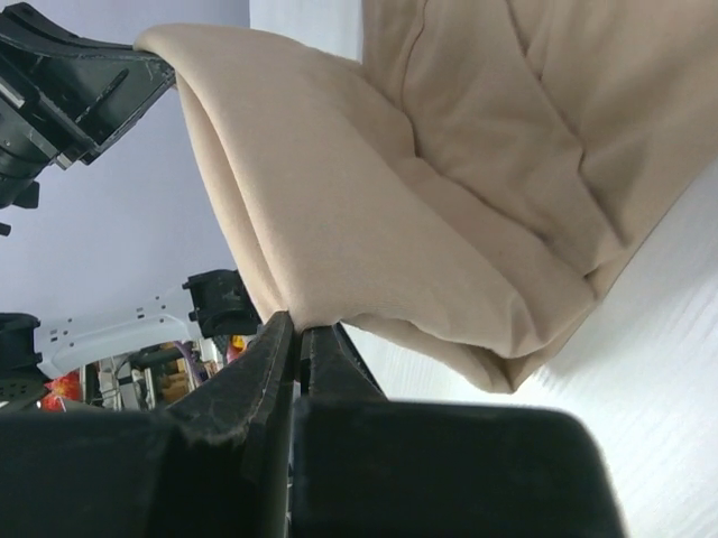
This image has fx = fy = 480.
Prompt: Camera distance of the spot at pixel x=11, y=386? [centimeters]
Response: 51.4 cm

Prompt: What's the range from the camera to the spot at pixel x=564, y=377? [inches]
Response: 10.1 in

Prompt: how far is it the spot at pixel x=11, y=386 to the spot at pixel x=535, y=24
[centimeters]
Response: 61.1 cm

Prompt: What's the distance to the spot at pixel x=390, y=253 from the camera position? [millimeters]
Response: 160 mm

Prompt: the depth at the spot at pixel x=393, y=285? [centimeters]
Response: 15.2 cm

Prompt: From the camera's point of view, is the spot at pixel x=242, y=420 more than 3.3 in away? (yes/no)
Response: no

